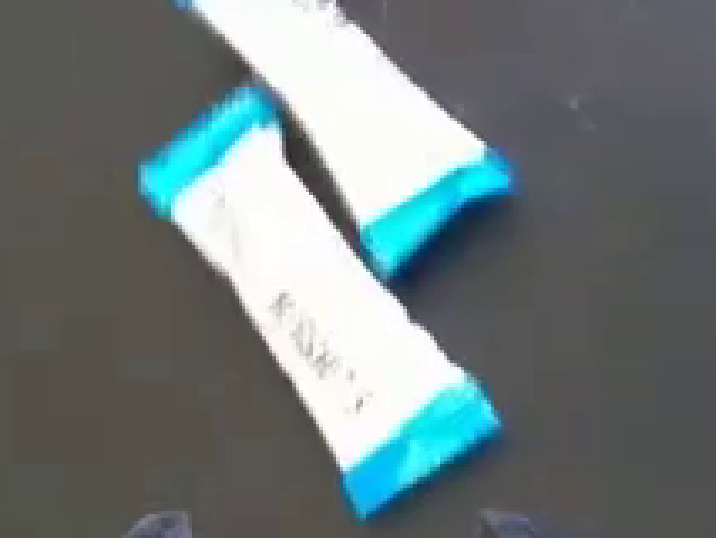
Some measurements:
**Question:** How far do you reckon the surface at (277, 189) is from the surface at (253, 284)?
**Answer:** 2.1 cm

**Question:** How far do you reckon the surface at (193, 435) is from the surface at (633, 116)?
**Answer:** 11.8 cm

**Question:** How far do you reckon the surface at (142, 358) is from the surface at (526, 200)?
**Answer:** 9.3 cm

